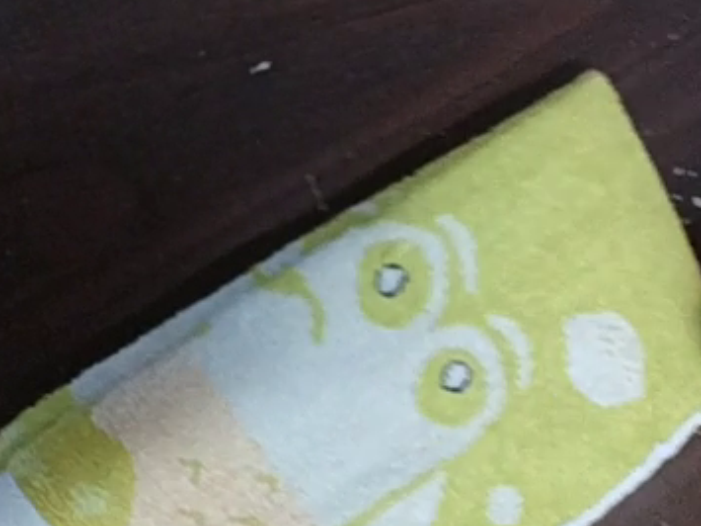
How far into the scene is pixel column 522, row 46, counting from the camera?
Looks like 21.4cm.
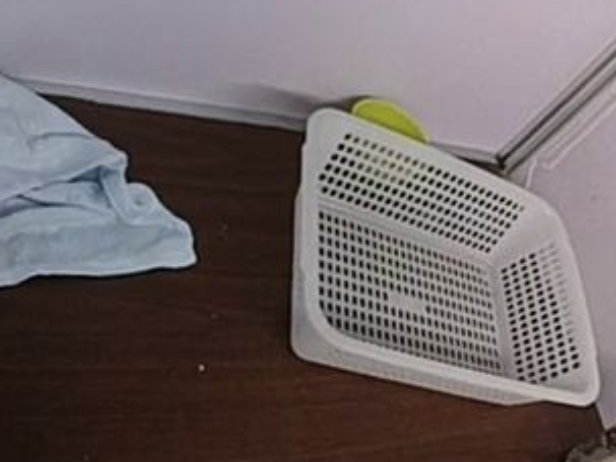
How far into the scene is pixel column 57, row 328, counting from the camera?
Looks like 52.8cm.
